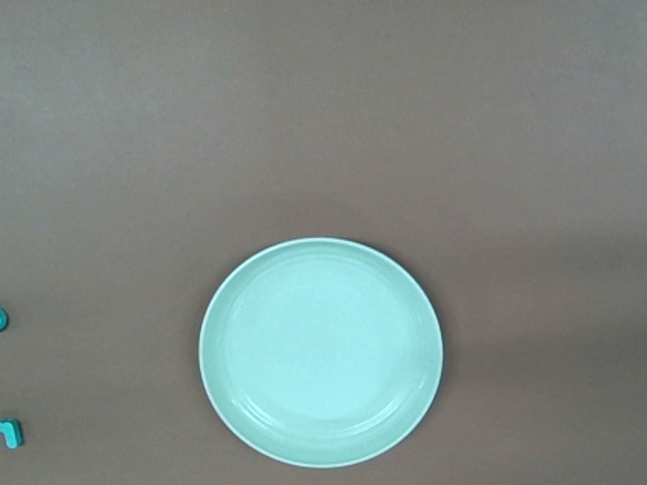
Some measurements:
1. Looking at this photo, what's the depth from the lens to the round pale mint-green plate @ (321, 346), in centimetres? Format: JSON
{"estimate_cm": 49.9}
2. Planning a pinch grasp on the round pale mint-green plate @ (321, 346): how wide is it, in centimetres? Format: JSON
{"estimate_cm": 19.8}
